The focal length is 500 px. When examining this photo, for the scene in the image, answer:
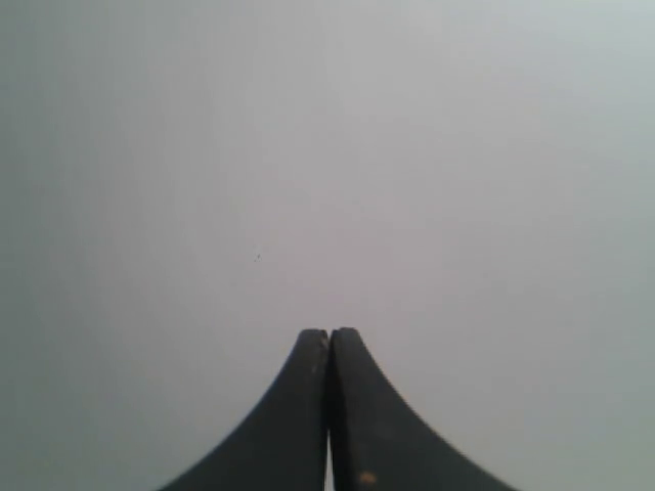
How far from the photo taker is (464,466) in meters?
0.066

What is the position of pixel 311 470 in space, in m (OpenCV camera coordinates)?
(-0.002, 0.031, 0.065)

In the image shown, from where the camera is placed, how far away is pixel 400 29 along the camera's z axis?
0.370 meters

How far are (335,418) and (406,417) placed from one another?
0.022 meters

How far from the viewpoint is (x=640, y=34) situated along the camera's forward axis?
1.206 feet

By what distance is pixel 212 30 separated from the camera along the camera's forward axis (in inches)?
14.53

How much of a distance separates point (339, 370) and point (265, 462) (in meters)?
0.031

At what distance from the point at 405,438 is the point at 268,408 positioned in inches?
0.88

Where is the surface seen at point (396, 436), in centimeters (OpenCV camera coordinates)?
(1.0, 3.0, 7.3)

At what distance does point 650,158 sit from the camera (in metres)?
0.366

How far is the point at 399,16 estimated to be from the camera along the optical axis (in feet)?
1.213

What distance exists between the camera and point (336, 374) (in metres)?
0.095

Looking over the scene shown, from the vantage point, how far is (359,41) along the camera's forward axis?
37.0 centimetres

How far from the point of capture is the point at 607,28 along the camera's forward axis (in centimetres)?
36.8

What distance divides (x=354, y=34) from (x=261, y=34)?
0.068 metres

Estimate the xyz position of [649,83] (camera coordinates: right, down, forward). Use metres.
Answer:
(0.233, -0.103, 0.367)

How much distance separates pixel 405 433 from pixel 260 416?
2.2 centimetres
